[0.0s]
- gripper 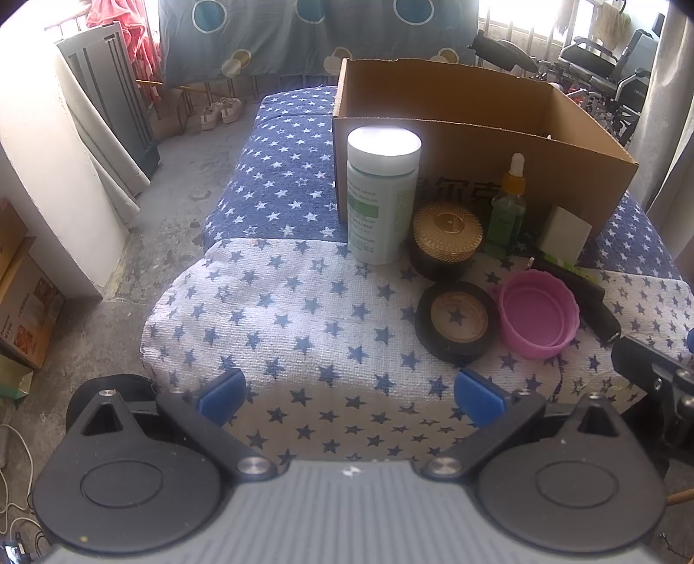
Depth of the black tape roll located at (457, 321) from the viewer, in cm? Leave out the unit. 23.3
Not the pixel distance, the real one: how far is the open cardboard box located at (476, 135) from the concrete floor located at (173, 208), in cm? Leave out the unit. 119.6
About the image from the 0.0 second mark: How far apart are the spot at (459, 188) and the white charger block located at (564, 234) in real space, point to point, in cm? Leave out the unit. 11.3
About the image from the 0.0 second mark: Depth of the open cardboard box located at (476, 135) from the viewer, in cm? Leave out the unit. 21.7
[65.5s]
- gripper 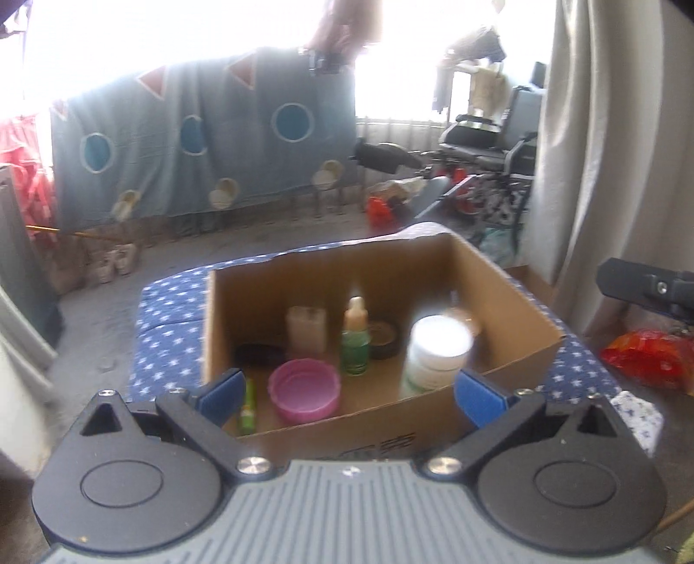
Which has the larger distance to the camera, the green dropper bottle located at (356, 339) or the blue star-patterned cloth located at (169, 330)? blue star-patterned cloth
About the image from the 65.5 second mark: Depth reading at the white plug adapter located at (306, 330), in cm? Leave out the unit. 38.0
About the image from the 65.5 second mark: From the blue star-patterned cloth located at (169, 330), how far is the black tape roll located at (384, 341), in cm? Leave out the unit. 30.9
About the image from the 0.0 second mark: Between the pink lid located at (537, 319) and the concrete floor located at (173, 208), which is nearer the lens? pink lid
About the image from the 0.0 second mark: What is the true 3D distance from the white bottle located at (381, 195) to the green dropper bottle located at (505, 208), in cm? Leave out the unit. 11.4
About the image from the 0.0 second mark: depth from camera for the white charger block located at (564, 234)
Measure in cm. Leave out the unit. 25.3
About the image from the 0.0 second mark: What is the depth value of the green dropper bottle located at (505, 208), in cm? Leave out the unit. 24.4
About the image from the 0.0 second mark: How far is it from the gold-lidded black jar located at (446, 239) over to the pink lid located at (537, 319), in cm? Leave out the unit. 10.1
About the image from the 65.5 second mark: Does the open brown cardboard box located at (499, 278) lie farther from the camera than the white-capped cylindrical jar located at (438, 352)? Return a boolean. true
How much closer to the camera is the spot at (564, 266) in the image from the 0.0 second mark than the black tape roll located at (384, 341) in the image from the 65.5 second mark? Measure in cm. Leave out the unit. 15.1
